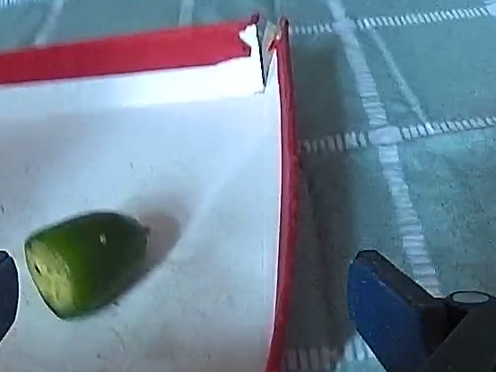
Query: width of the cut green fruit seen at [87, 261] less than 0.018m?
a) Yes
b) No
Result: b
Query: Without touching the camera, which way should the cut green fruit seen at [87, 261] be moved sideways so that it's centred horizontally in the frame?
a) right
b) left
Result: a
